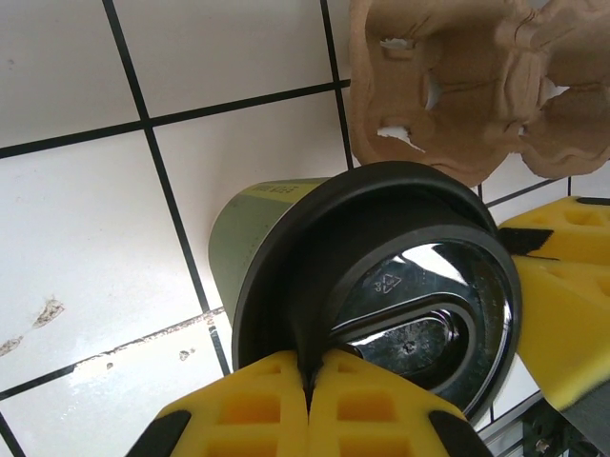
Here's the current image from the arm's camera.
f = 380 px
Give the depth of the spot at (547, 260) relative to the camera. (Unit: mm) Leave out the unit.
108
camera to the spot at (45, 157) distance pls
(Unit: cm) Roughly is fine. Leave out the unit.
15
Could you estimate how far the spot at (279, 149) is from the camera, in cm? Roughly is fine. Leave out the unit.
19
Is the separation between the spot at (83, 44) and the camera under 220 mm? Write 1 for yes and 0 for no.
1
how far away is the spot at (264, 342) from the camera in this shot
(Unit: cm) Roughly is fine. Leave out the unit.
10
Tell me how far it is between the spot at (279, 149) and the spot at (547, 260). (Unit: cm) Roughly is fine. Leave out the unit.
13
